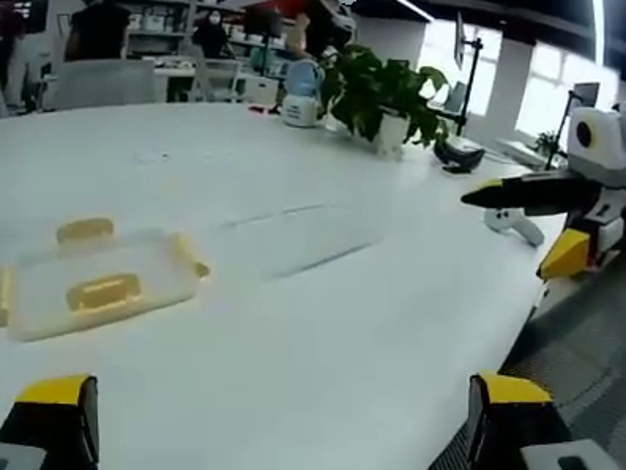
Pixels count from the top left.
How far away from the viewer does the white counter at pixel (319,314) sit? Round it. Spell it out. -> twenty-nine centimetres
From the camera's point of view, is the spot at (264,369) or the spot at (541,344) farther away? -> the spot at (541,344)
100 centimetres: is the spot at (275,163) farther than that from the camera? -> no
Determine whether the spot at (448,361) is positioned farther from the camera than the spot at (533,24). -> no
Now find how far the spot at (407,406) is from the white counter at pixel (319,314). Round it. Spell it out. -> eleven centimetres
Depth reading at the spot at (407,406)? Round it. Spell it out. -> twenty-one centimetres
Please tell me the depth of the spot at (185,29) as seen from the camera. Round it. Spell it out. -> four hundred sixty-three centimetres
